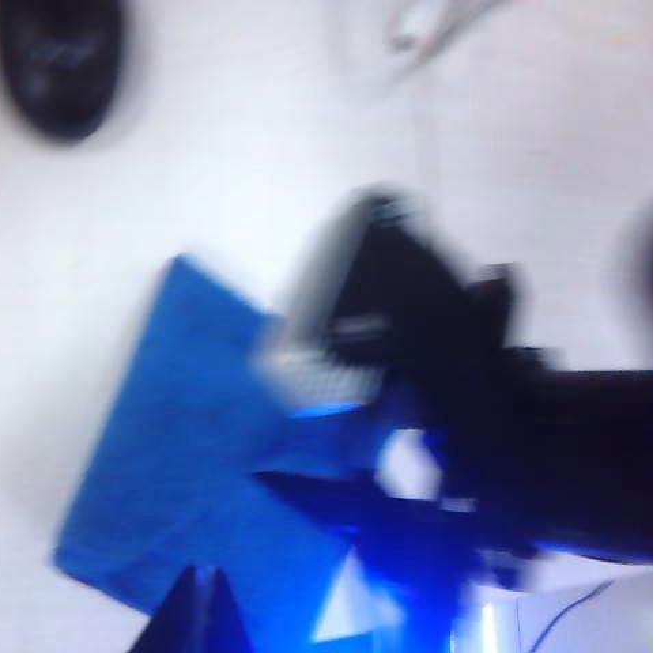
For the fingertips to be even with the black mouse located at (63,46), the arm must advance 0.24m.
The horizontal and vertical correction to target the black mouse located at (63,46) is 0.08m to the left and 0.05m up.
